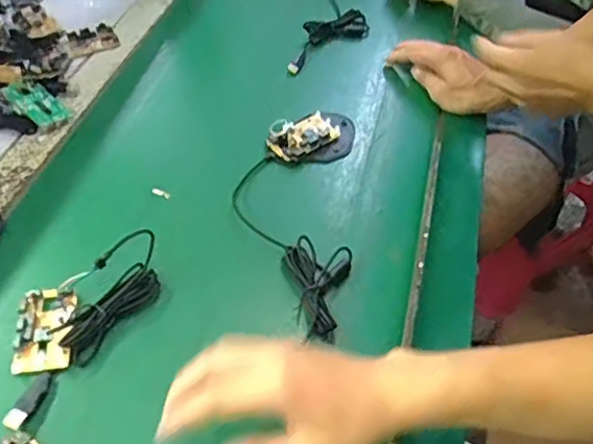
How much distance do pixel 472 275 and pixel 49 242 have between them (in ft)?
1.351

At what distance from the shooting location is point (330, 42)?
86.6 cm

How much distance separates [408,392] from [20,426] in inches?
11.53

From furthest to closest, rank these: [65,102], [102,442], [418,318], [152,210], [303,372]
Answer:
[65,102] > [152,210] > [418,318] > [102,442] > [303,372]

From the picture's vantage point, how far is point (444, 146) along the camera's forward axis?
71.6 cm

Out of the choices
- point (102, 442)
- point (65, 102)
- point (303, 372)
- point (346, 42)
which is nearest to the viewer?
point (303, 372)

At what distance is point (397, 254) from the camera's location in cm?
60.7

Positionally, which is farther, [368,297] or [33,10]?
[33,10]

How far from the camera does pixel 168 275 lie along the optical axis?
562mm

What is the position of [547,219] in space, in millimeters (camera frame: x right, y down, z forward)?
(476, -5, 1140)

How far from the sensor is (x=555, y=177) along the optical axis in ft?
3.473

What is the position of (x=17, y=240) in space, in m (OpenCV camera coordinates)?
(-0.276, 0.018, 0.594)

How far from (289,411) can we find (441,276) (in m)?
0.249

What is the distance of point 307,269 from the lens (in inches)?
22.55

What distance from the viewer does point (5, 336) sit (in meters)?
0.520

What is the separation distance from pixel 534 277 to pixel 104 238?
48.18 inches

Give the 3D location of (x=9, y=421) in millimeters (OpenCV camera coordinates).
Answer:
(-217, 152, 456)

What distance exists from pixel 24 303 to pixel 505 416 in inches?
15.92

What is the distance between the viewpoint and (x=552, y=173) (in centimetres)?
105.2

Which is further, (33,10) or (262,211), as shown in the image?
(33,10)

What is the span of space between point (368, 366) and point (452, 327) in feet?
0.462

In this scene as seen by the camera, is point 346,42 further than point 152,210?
Yes

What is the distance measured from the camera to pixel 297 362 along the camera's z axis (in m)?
0.391
